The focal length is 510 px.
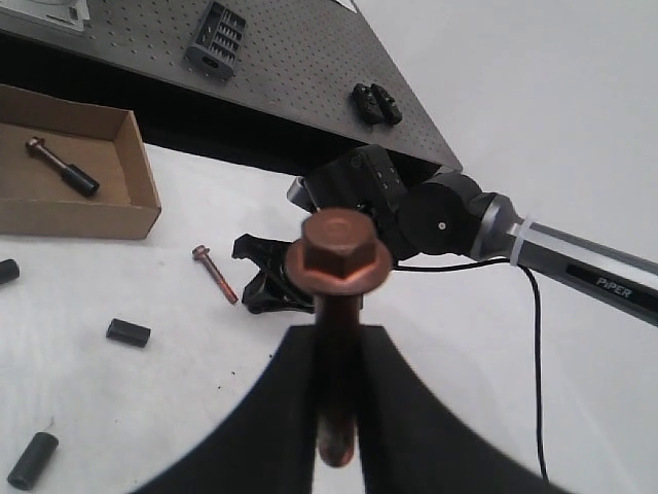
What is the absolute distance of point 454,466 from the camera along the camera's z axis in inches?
2.54

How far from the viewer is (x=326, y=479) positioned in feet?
1.564

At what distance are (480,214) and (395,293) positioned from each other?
0.349 m

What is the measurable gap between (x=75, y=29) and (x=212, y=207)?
254 mm

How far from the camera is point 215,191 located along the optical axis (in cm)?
64.4

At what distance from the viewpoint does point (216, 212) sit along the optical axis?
2.035 ft

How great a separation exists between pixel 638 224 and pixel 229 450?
2.829 ft

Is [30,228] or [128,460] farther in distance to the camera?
[30,228]

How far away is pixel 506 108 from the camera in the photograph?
98.0 cm

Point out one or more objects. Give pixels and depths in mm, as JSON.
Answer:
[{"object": "bolt", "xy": [336, 308], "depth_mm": 98}]

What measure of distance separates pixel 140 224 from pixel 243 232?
144 mm

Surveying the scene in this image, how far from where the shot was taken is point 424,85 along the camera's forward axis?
1.152 meters

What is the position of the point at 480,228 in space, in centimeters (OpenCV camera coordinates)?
(11.7, 0.3, 39.2)

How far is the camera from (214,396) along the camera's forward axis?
1.525 feet

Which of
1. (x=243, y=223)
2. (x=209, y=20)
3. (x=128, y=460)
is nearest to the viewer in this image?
(x=128, y=460)

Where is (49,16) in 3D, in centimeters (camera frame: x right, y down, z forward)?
(-31.3, -23.3, 57.4)

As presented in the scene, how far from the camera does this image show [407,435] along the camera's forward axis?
73mm

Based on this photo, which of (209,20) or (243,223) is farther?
(209,20)
